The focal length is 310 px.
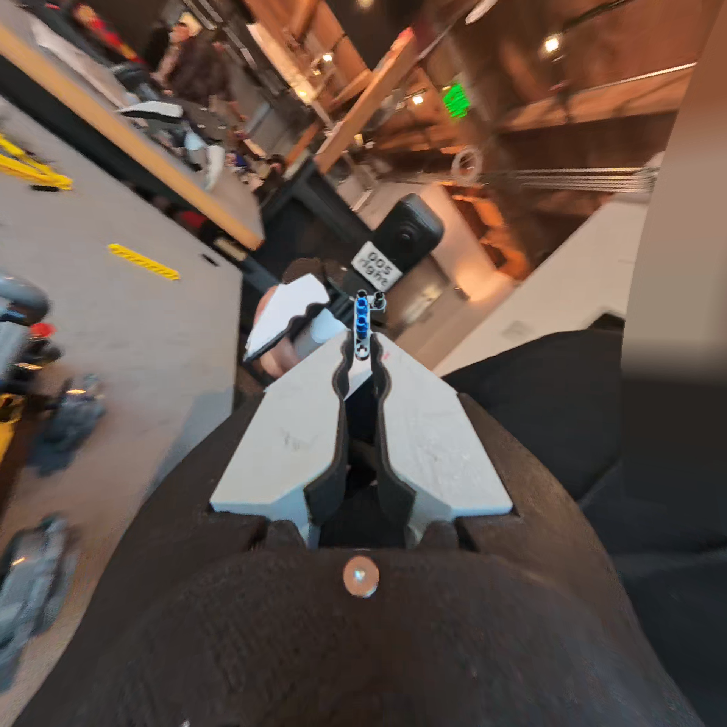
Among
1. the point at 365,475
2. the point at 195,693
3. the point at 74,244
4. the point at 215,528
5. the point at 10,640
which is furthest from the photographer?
the point at 365,475

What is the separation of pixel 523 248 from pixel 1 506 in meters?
5.367

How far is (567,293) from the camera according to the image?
254.4 cm

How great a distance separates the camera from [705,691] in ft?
0.495

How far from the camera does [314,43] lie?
487.9 centimetres

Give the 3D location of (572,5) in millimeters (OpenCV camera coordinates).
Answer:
(1606, -2746, 2342)

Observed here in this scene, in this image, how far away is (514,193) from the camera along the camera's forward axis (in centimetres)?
390.2

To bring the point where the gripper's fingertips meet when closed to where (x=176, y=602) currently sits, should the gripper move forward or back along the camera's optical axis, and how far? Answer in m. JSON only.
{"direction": "back", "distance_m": 0.105}

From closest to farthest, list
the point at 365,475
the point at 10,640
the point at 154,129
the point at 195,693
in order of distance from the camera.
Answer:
1. the point at 195,693
2. the point at 10,640
3. the point at 365,475
4. the point at 154,129

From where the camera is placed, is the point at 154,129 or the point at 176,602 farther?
the point at 154,129

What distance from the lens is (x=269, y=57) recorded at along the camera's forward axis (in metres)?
4.861

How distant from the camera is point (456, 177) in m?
4.203

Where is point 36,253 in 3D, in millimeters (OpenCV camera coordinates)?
(-266, -89, 248)

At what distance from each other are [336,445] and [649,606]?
231 millimetres

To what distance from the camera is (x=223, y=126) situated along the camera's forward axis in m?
0.618

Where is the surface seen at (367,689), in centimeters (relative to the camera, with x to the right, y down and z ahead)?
(0.1, 4.2, 3.9)

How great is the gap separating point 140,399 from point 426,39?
4354 mm

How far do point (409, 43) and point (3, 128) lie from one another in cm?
400.1

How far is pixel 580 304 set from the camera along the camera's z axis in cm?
243.7

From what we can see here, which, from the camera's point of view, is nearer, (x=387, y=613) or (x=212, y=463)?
(x=387, y=613)

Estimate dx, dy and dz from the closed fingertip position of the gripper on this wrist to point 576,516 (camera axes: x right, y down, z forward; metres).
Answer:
(0.044, 0.046, -0.090)

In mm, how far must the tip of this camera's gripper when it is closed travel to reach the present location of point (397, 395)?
64

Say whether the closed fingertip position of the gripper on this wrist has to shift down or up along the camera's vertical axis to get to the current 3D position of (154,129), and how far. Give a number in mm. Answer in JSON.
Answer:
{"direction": "up", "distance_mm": 425}

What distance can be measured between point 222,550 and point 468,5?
417.0cm

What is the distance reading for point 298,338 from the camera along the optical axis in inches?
10.12

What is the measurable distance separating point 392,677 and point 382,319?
0.237 metres

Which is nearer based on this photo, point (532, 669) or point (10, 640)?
point (532, 669)
